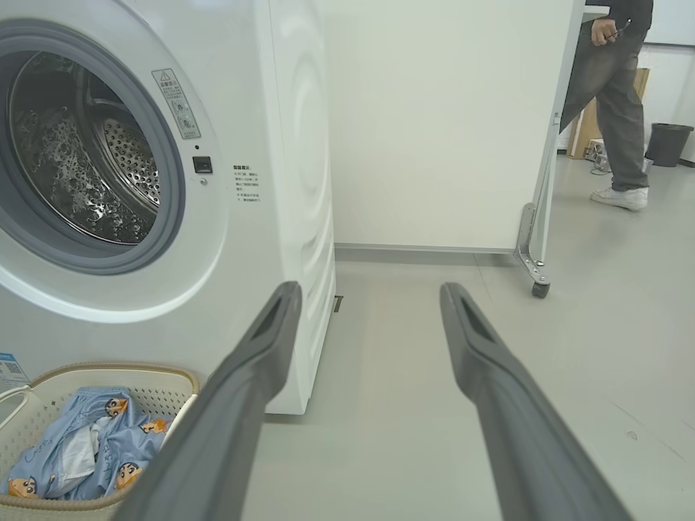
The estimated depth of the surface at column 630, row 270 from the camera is 112 cm.
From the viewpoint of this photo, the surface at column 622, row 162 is 173 cm away.
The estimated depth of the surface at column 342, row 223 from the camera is 112 cm.
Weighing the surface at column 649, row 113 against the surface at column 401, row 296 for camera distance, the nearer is the surface at column 401, row 296.
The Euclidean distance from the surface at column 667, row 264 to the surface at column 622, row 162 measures 82 cm.
